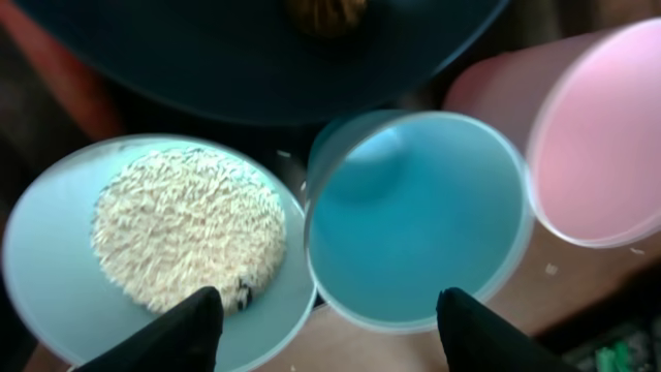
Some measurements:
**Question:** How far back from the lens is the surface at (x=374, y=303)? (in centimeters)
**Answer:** 12.2 cm

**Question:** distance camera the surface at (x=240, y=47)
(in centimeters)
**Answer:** 15.4 cm

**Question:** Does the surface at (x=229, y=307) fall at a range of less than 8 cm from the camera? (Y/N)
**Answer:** N

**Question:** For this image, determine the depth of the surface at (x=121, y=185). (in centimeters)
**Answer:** 15.6 cm

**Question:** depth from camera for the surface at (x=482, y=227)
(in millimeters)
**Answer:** 126 mm

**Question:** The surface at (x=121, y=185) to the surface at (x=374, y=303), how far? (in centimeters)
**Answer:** 12.7 cm

